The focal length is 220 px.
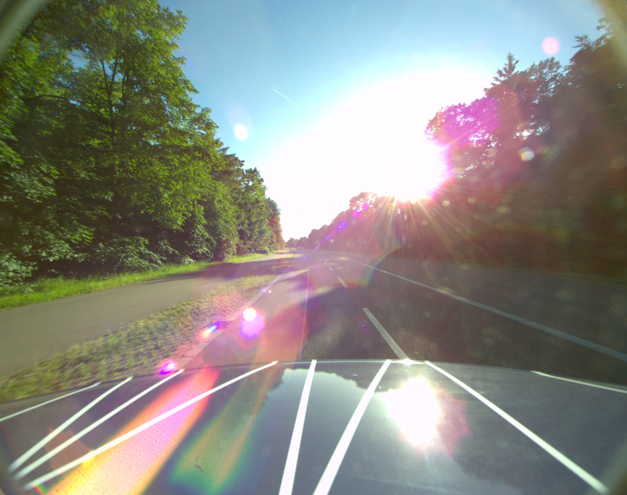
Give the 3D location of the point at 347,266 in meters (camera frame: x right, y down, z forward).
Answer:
(2.66, 1.36, 17.55)

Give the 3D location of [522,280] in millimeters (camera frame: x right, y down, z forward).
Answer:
(8965, 1344, 9522)

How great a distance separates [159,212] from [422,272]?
1554 cm

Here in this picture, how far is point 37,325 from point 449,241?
28634 mm

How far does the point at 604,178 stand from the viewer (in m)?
11.6

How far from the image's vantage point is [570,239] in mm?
12158

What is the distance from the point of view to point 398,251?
39.2 m

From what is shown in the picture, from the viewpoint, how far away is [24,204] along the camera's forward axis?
6.74 m

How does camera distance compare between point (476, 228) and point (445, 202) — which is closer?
point (476, 228)

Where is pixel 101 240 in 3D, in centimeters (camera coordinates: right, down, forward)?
(-1001, -44, 1034)

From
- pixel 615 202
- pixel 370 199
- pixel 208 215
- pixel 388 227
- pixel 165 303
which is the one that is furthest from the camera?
pixel 370 199

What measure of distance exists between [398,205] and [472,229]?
995 inches

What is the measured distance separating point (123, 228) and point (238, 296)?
915 centimetres

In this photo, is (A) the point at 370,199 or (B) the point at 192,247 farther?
(A) the point at 370,199

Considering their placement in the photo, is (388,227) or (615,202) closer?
(615,202)

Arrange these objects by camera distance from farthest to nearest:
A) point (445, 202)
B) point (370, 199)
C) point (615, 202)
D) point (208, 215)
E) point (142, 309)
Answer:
point (370, 199), point (445, 202), point (208, 215), point (615, 202), point (142, 309)

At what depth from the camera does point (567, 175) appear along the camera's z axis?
13.9 meters

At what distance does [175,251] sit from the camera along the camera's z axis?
15.2 metres

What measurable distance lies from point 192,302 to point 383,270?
11.5 meters

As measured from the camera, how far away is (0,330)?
4.54 meters

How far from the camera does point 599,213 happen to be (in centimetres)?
1083

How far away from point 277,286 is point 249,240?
26.0 m

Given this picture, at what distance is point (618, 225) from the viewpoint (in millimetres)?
10484
